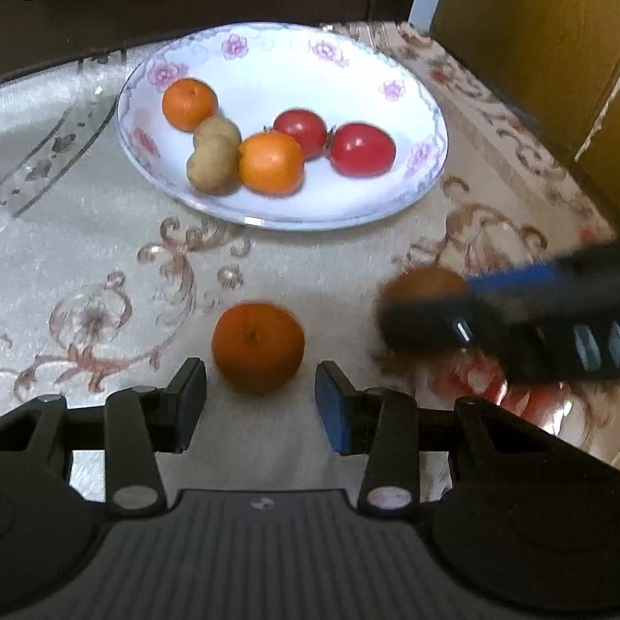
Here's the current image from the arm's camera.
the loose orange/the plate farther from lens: plate
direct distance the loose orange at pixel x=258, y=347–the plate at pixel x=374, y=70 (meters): 0.21
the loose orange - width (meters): 0.03
